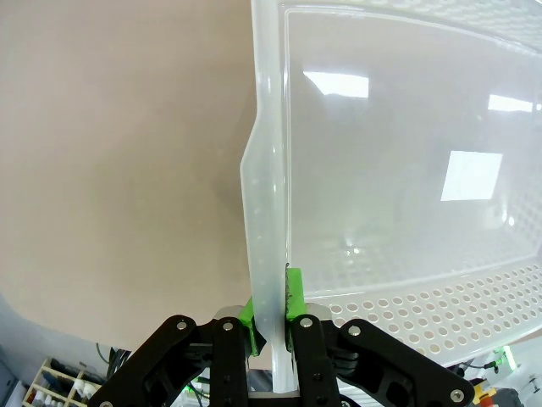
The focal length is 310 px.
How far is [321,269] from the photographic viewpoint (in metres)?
0.23

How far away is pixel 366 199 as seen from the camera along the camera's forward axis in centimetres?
19.8

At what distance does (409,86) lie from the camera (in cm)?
16.3

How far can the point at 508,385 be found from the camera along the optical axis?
465 mm

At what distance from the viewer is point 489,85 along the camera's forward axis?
158 millimetres

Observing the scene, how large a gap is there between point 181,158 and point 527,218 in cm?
29.7

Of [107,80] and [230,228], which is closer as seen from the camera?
[107,80]

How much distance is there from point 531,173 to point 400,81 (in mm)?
150

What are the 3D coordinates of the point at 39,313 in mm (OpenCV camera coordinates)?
(-318, 146, 318)

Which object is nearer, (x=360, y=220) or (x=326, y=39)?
(x=326, y=39)

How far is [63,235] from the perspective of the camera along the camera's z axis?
0.24 m

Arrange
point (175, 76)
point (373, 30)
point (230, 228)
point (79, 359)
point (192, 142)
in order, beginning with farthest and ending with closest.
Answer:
point (79, 359)
point (230, 228)
point (192, 142)
point (175, 76)
point (373, 30)

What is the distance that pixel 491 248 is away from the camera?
221 millimetres

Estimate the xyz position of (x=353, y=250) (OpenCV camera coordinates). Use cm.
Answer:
(6.1, 3.2, 21.9)

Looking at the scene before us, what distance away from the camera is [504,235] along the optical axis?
21.5cm

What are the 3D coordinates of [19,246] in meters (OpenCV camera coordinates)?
(-0.280, 0.043, 0.257)

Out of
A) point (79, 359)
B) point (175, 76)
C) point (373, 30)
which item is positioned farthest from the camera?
point (79, 359)

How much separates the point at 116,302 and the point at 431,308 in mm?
293

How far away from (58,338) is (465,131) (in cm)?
290.3

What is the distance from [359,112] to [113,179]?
0.18m

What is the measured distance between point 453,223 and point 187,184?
20.2 cm

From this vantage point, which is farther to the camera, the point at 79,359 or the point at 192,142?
the point at 79,359

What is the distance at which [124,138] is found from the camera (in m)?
0.19
